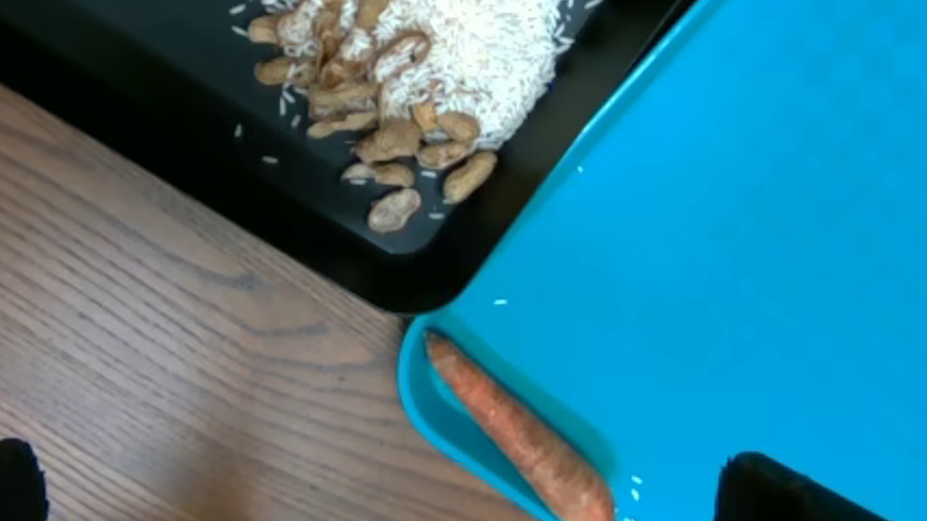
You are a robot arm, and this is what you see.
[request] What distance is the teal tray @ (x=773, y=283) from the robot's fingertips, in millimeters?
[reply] Approximately 278 mm.
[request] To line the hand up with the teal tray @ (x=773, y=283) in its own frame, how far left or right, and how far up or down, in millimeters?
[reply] Right by 174 mm and down by 87 mm.
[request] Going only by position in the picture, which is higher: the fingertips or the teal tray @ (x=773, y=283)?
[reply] The teal tray @ (x=773, y=283).
